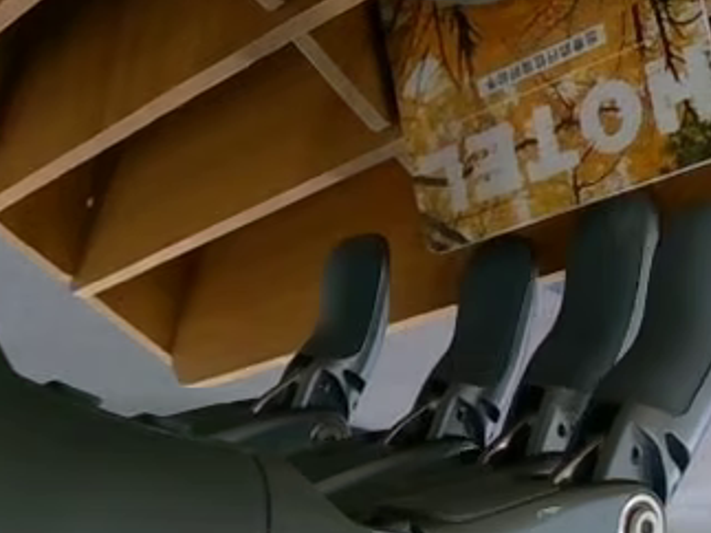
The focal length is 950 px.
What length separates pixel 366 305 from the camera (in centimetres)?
16.9

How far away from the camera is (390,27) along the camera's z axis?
0.486 ft

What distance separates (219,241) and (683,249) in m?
0.114

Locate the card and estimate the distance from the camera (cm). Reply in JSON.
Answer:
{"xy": [562, 51], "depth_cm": 12.6}

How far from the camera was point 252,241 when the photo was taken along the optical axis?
0.697ft

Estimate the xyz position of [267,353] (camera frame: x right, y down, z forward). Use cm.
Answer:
(-1.6, 1.7, 19.4)

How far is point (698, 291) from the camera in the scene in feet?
0.443

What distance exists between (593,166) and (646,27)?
1.9 cm

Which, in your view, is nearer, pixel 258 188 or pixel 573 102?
pixel 573 102

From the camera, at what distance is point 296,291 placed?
0.196 metres

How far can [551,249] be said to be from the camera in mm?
160

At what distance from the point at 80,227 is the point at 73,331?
2.409 metres

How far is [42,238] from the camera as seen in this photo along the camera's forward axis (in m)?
0.203

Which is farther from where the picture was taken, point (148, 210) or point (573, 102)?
point (148, 210)

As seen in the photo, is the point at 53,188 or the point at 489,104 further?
the point at 53,188

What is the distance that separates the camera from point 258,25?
0.471 feet

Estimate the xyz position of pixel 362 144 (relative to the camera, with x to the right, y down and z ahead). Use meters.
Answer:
(0.002, -0.019, 0.153)

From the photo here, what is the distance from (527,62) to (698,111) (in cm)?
2.7
